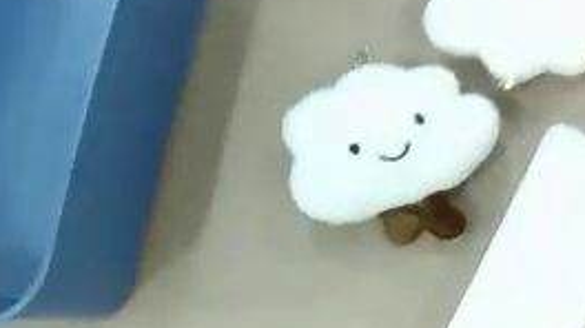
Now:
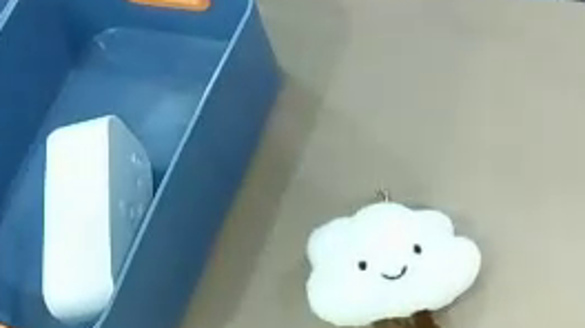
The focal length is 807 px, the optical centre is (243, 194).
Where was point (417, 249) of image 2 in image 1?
[419, 119]
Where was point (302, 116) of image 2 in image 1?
out of view
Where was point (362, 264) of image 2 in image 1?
[354, 147]
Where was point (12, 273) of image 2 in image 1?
out of view
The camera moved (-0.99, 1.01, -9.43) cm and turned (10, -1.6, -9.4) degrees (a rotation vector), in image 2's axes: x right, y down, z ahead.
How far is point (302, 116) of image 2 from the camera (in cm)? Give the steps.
Same point in image 1: out of view, so can't triangulate
Depth ≈ 56.6 cm
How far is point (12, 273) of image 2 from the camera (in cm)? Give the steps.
Same point in image 1: out of view, so can't triangulate
Depth ≈ 58.2 cm
